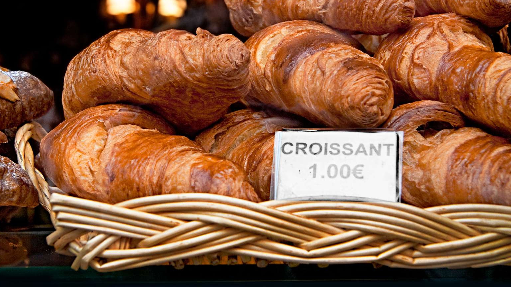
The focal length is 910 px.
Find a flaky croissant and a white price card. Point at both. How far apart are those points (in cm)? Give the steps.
Flaky croissant: pixel (134, 158), depth ~ 59.3 cm
White price card: pixel (337, 165), depth ~ 58.9 cm
Offset in the image plane ~ 13.2 cm
Depth offset = 59.3 - 58.9 = 0.4 cm
Total distance = sqrt(offset in the image plane**2 + depth offset**2) = sqrt(13.2**2 + 0.4**2) = 13.2 cm
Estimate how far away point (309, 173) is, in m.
0.591
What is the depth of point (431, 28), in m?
0.676
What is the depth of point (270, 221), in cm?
55.3
